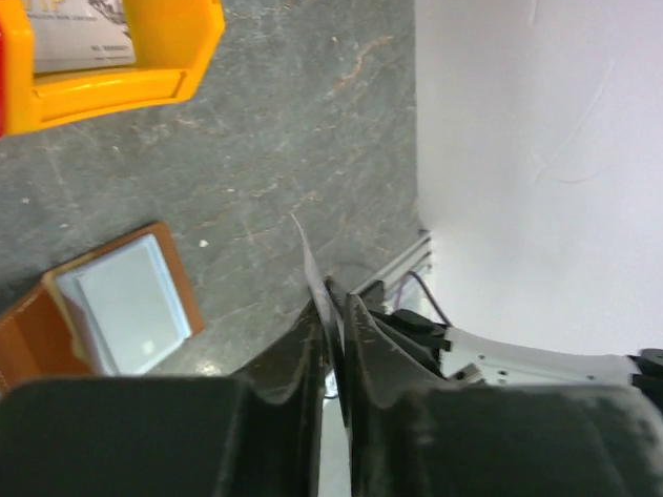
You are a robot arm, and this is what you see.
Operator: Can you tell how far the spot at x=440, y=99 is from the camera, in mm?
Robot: 687 mm
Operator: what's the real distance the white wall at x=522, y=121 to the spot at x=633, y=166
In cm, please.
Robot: 16.8 cm
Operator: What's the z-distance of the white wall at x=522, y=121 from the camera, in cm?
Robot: 63.6 cm
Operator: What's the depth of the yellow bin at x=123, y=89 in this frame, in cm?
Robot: 24.4 cm
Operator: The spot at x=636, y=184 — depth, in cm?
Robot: 58.6 cm
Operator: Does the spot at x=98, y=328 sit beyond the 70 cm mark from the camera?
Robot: No
